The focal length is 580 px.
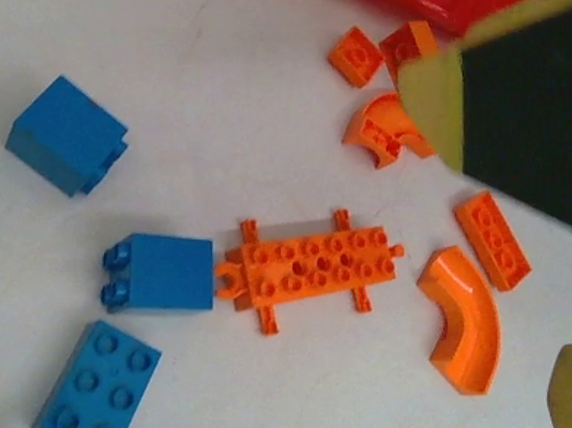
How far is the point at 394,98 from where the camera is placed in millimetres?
385

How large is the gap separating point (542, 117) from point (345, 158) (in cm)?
22.3

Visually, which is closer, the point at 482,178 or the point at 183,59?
the point at 482,178

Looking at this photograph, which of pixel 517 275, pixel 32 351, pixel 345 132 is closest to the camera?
pixel 32 351

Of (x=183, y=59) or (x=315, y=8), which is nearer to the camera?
(x=183, y=59)

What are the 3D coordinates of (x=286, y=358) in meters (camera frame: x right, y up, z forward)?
(0.000, -0.074, 0.304)

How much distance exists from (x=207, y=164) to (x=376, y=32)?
182 mm

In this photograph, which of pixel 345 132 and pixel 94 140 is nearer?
pixel 94 140

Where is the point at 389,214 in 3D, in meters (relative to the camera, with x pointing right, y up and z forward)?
(0.065, 0.001, 0.371)

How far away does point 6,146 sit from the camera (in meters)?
0.25

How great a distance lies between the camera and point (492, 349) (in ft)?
1.19

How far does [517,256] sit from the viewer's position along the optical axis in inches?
16.08

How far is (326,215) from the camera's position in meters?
0.34

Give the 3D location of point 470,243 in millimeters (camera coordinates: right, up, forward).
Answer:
(126, -19, 404)

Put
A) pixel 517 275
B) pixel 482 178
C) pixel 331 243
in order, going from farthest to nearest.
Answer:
pixel 517 275
pixel 331 243
pixel 482 178

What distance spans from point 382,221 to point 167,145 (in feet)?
0.48

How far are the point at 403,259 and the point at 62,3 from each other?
24.7 centimetres

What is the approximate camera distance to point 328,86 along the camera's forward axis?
1.213ft

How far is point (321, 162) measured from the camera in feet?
1.15

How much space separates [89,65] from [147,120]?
4.0 centimetres

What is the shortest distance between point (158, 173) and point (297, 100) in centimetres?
10.8

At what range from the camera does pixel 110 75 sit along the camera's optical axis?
288 millimetres

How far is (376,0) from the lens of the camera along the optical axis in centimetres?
41.9
